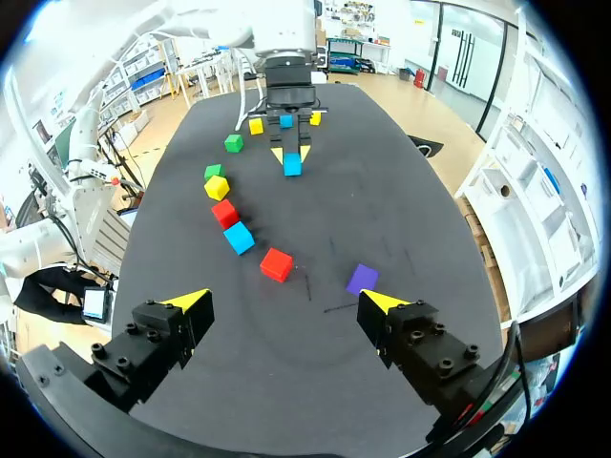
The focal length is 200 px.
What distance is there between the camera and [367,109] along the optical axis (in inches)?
21.22

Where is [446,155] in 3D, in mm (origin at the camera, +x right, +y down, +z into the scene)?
(1645, -718, 1607)

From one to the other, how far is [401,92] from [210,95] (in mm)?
3227

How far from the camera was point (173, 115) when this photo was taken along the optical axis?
7.779ft

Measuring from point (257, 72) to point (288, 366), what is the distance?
0.42 meters

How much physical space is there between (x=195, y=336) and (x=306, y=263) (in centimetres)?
21.0

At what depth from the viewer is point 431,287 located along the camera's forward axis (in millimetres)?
241

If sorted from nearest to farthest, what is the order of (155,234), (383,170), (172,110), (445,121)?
(155,234) → (383,170) → (445,121) → (172,110)

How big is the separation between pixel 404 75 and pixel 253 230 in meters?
4.93

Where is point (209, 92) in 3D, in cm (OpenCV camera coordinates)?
(-144.5, -227.1, 276.9)

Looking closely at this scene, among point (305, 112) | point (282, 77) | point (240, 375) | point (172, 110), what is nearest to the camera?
point (240, 375)

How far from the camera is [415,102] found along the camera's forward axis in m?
2.35

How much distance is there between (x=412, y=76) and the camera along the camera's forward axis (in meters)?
3.06

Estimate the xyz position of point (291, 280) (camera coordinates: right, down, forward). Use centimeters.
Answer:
(-0.1, 7.8, 26.4)

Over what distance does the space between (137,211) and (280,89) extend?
0.38 meters

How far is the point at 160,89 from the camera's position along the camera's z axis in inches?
117.81

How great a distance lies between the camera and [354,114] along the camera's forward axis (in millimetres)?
514

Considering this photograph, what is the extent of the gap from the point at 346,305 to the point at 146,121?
373.1 centimetres

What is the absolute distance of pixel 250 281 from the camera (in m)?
0.27

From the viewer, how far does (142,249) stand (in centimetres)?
29.4

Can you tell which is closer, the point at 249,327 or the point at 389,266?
the point at 249,327

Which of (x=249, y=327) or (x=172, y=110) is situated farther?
(x=172, y=110)
